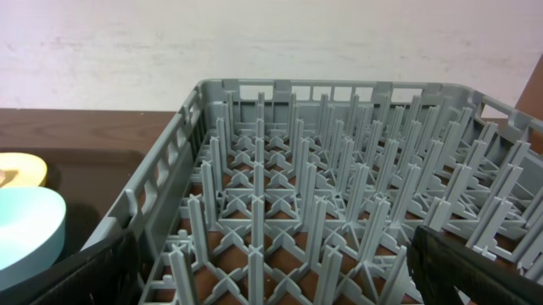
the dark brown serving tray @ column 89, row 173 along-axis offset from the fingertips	11 inches
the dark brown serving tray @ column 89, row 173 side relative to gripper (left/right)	left
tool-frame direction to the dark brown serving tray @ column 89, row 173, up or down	down
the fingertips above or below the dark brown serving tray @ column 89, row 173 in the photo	below
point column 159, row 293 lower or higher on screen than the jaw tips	lower
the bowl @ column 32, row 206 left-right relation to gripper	left
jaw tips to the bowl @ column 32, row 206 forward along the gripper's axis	7 inches
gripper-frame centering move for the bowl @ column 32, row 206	10 inches to the left, 4 inches down
